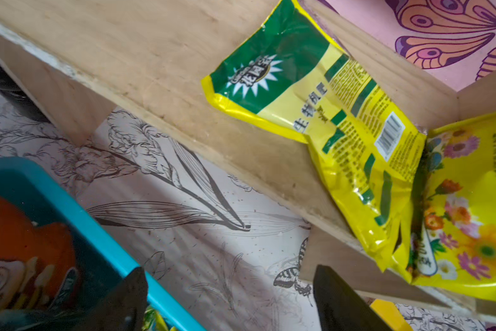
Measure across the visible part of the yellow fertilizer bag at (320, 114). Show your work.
Real size ≈ 14.1 cm
Edge pixels: (245, 41), (410, 201)
Apparent size = √((410 - 245)² + (201 - 41)²) = 230 px
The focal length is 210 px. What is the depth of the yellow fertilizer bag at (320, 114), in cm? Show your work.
Distance = focal length · real size / apparent size = 210 · 14.1 / 230 = 12.9 cm
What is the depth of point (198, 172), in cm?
34.7
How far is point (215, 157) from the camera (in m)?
0.13
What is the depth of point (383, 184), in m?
0.13
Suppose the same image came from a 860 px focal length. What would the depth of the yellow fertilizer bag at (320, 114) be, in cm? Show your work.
Distance = focal length · real size / apparent size = 860 · 14.1 / 230 = 52.7 cm
